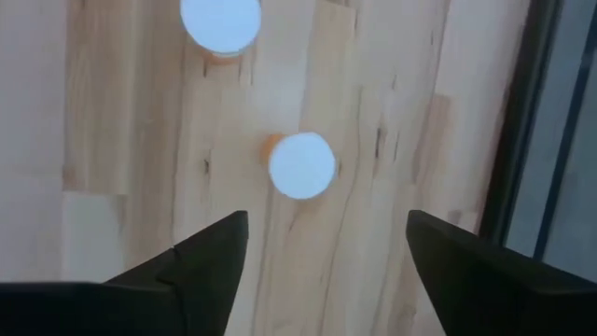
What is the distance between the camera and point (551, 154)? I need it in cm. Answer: Its depth is about 32.6 centimeters.
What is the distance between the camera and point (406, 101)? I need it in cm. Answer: Its depth is about 28.7 centimeters.
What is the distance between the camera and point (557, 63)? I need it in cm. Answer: Its depth is about 30.6 centimeters.
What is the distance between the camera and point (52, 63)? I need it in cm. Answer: Its depth is about 20.9 centimeters.
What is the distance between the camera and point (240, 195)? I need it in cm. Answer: Its depth is about 26.0 centimeters.
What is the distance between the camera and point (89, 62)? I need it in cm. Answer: Its depth is about 21.4 centimeters.
